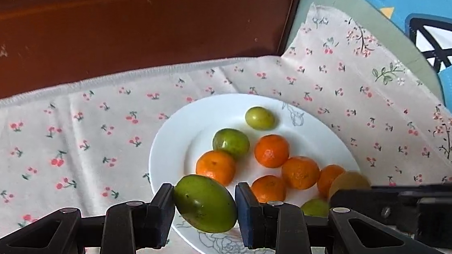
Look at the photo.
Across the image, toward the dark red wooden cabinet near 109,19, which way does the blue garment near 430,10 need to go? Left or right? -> left
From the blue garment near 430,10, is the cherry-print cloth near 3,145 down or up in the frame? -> down
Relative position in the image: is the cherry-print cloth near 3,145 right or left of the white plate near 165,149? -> left
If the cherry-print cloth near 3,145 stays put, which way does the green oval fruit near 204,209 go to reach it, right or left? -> left
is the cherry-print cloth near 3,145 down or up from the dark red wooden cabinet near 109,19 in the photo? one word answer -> down
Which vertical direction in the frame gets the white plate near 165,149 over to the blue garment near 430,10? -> up
